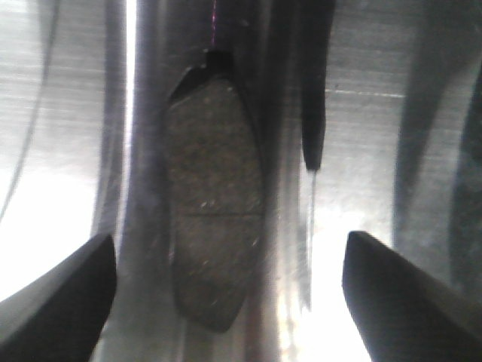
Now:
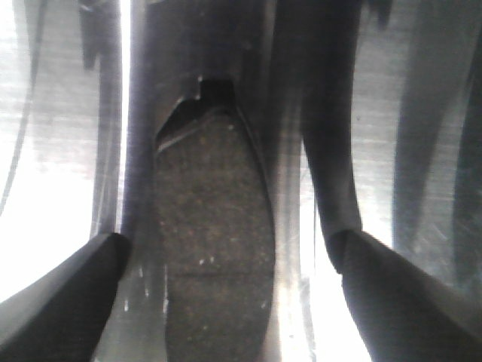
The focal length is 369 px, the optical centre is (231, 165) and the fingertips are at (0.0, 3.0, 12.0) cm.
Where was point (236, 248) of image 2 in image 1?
[232, 192]
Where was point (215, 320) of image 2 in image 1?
[213, 255]
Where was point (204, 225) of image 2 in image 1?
[206, 173]
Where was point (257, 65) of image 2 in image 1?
[253, 40]
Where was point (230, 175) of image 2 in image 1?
[229, 129]
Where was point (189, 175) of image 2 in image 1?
[195, 129]
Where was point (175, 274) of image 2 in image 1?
[181, 215]
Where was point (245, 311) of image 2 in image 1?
[239, 248]
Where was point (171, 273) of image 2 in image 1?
[178, 214]
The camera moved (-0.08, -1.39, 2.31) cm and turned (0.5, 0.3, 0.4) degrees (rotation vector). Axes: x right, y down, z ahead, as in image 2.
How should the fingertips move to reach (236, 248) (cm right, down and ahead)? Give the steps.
Same point in image 1: (232, 192)
Lens distortion: small
Corrected for the turn = (232, 192) rotated by (-0.5, -0.3, -0.4) degrees = (230, 195)
Disparity in y = 195 − 248 = -53 px
Pixels from centre = 195 − 165 = 30 px
Depth = (focal length × move down − pixels from centre × move ahead) ÷ disparity = (369 × (-1.39) − 30 × 2.31) ÷ (-53) = (-512.91 − 69.3) ÷ (-53) = -582.21 ÷ (-53) = 11.0 cm
Right of the camera = (x − centre x) × depth ÷ focal length = (236 − 231) × 11.0 ÷ 369 = 0.1 cm
Down from the camera = (y − centre y) × depth ÷ focal length = (248 − 165) × 11.0 ÷ 369 = 2.5 cm
From the fingertips = (right, down, depth) − fingertips = (0.1, 2.5, 11.0) − (0.0, 3.0, 12.0) = (0.1, -0.5, -1.0) cm
If I closed now, would that point be between the fingertips? yes
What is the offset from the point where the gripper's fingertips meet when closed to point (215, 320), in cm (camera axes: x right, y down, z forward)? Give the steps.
Same point in image 1: (213, 255)
Lens distortion: small
Corrected for the turn = (213, 255) rotated by (-0.5, -0.3, -0.4) degrees = (212, 259)
Disparity in y = 259 − 320 = -61 px
Pixels from centre = 259 − 165 = 94 px
Depth = (focal length × move down − pixels from centre × move ahead) ÷ disparity = (369 × (-1.39) − 94 × 2.31) ÷ (-61) = (-512.91 − 217.14) ÷ (-61) = -730.05 ÷ (-61) = 12.0 cm
Right of the camera = (x − centre x) × depth ÷ focal length = (215 − 231) × 12.0 ÷ 369 = -0.5 cm
Down from the camera = (y − centre y) × depth ÷ focal length = (320 − 165) × 12.0 ÷ 369 = 5.0 cm
From the fingertips = (right, down, depth) − fingertips = (-0.5, 5.0, 12.0) − (0.0, 3.0, 12.0) = (-0.5, 2.0, 0.0) cm
If I closed now, would that point be between the fingertips? no
